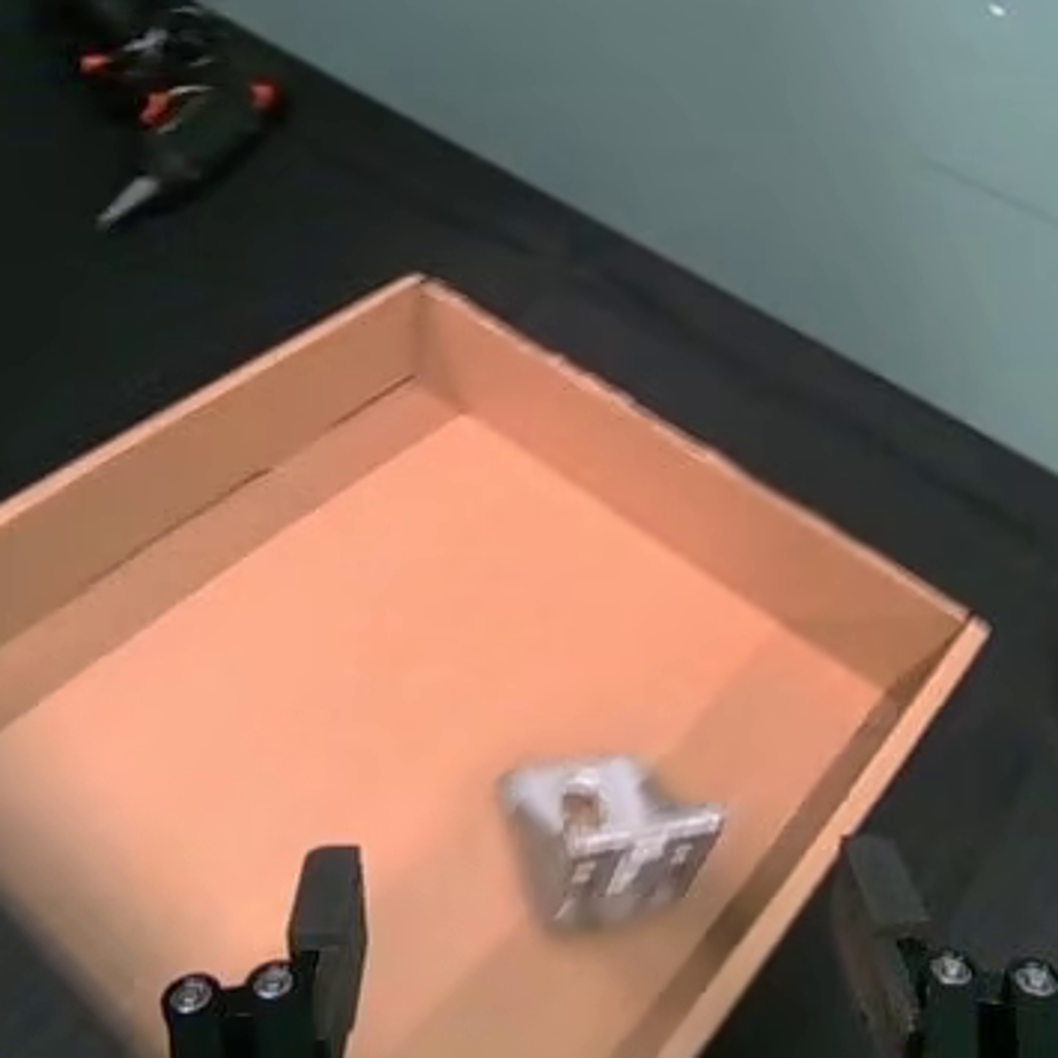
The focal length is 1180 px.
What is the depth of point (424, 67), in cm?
89.5
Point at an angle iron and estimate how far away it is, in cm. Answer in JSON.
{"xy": [609, 838], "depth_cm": 23.9}
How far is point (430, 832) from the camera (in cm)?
28.1
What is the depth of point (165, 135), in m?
0.45
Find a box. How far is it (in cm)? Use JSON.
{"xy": [99, 555], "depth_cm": 31.7}
